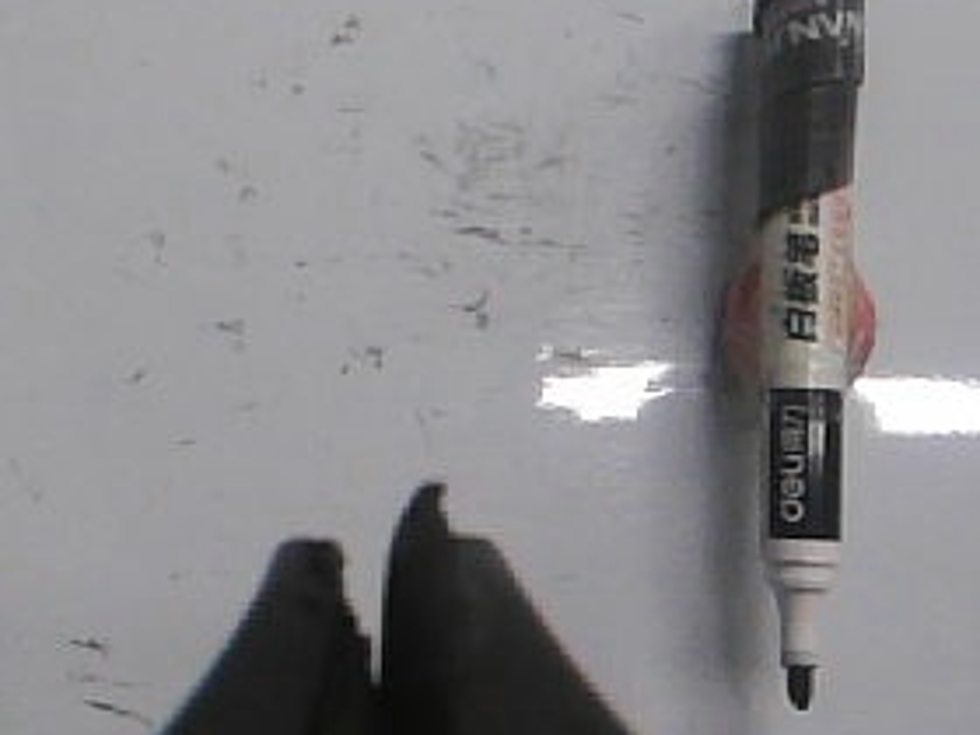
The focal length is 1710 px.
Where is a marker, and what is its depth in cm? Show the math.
Position in the image: (806, 22)
Edge pixels: (761, 344), (848, 344)
Apparent size = 848 − 761 = 87 px
Actual size ≈ 1.6 cm
Distance = focal length × actual size ÷ apparent size = 1710 × 1.6 ÷ 87 = 31.4 cm
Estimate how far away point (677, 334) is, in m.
0.35
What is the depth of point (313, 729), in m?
0.09
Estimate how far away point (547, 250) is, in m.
0.35
